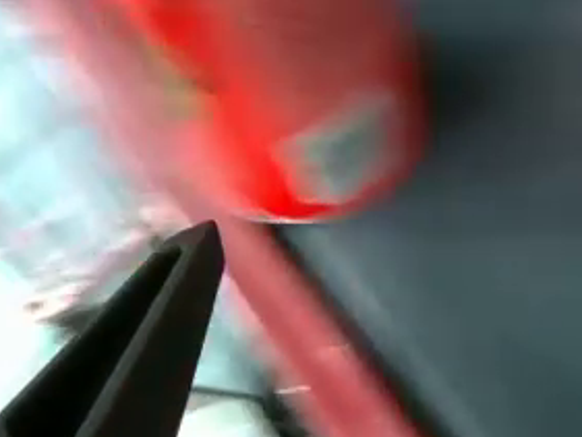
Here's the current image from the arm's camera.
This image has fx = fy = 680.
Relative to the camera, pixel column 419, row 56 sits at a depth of 22 cm.
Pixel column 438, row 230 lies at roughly 19 cm from the camera.
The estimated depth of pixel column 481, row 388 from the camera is 16 cm.
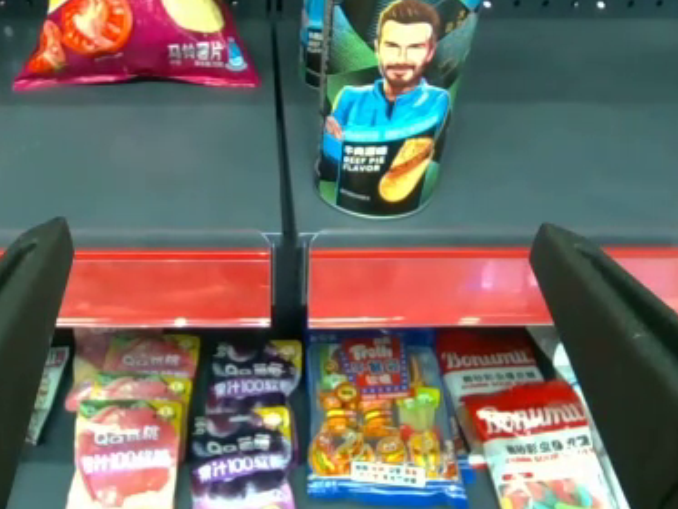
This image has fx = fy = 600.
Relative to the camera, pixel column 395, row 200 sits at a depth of 30 cm.
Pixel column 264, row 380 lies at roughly 67 cm from the camera.
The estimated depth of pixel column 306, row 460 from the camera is 63 cm.
